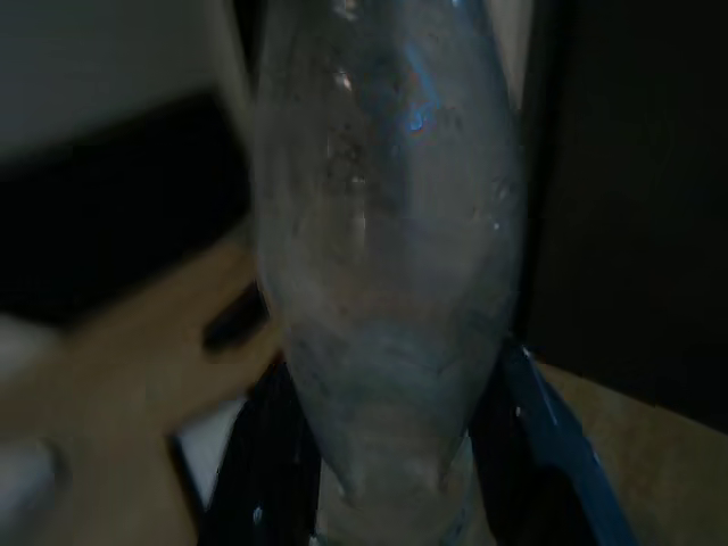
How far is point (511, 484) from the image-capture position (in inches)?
2.72

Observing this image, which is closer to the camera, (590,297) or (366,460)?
(366,460)

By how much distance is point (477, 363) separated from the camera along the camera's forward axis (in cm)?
7.3

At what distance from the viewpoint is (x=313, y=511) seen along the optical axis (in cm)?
7.7

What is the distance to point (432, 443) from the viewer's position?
0.07 m

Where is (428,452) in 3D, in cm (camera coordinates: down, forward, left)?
(3.0, 7.6, -1.0)

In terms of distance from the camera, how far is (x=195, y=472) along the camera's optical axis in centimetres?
28.0

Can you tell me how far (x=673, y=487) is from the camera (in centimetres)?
25.4

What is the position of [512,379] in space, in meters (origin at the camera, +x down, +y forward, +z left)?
(0.017, 0.072, -0.022)

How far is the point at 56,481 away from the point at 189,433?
87 millimetres

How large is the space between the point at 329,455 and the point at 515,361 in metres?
0.04

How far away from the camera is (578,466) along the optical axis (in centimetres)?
6.3

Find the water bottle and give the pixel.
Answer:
(387, 284)

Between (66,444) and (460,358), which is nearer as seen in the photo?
(460,358)

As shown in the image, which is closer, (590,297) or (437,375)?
(437,375)

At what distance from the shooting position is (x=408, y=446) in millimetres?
75

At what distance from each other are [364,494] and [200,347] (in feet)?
1.11

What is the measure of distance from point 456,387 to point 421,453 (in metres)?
0.01
